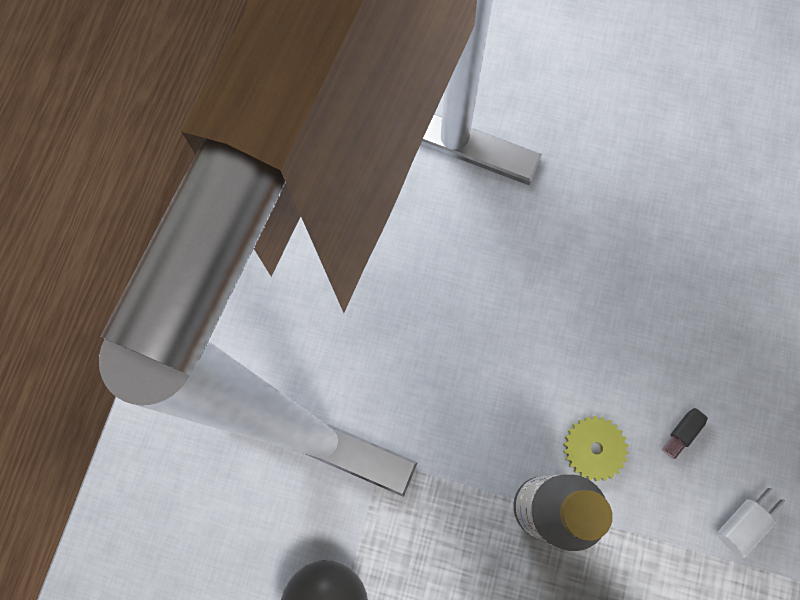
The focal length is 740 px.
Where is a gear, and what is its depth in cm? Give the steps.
Position in the image: (606, 442)
Opposite edges: (566, 448), (625, 448)
Size in the image = 625 - 566 = 59 px
Actual size ≈ 4.9 cm
Distance = focal length * actual size / size in the image = 740 * 4.9 / 59 = 61.5 cm
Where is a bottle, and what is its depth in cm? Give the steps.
Position in the image: (563, 511)
Opposite edges: (563, 475), (563, 548)
Size in the image = 548 - 475 = 73 px
Actual size ≈ 4.7 cm
Distance = focal length * actual size / size in the image = 740 * 4.7 / 73 = 47.6 cm
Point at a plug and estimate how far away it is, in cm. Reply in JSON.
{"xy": [748, 525], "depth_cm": 58.4}
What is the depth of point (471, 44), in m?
0.513
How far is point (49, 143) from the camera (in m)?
1.640
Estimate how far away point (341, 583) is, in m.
0.544
